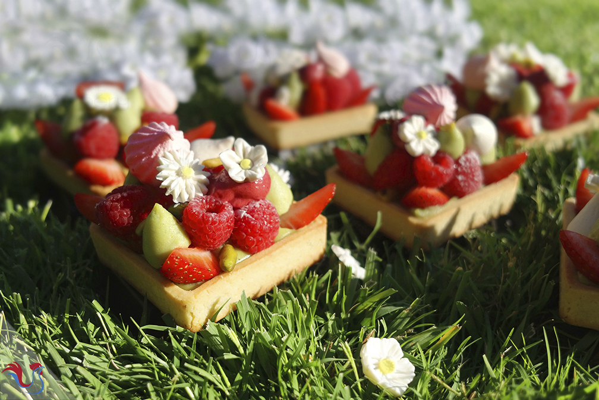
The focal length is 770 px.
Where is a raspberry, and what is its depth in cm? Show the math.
Position in the image: (255, 226)
Endpoints: (243, 250), (268, 201)
Apparent size = √((268 − 243)² + (250 − 201)²) = 55 px
Actual size ≈ 2.3 cm
Distance = focal length × actual size ÷ apparent size = 770 × 2.3 ÷ 55 = 32.2 cm
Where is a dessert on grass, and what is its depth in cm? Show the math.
Position in the image: (204, 223)
Endpoints: (76, 205), (324, 239)
Apparent size = √((324 − 76)² + (239 − 205)²) = 250 px
Actual size ≈ 10.4 cm
Distance = focal length × actual size ÷ apparent size = 770 × 10.4 ÷ 250 = 32.0 cm
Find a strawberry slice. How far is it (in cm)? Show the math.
Position in the image: (191, 265)
Endpoints: (160, 268), (218, 263)
Apparent size = √((218 − 160)² + (268 − 263)²) = 58 px
Actual size ≈ 2.3 cm
Distance = focal length × actual size ÷ apparent size = 770 × 2.3 ÷ 58 = 30.5 cm
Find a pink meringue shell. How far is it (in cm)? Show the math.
Position in the image: (151, 149)
Endpoints: (131, 172), (173, 126)
Apparent size = √((173 − 131)² + (172 − 126)²) = 62 px
Actual size ≈ 2.6 cm
Distance = focal length × actual size ÷ apparent size = 770 × 2.6 ÷ 62 = 32.3 cm
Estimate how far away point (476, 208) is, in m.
0.376
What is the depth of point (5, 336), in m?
0.314
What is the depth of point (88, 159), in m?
0.405
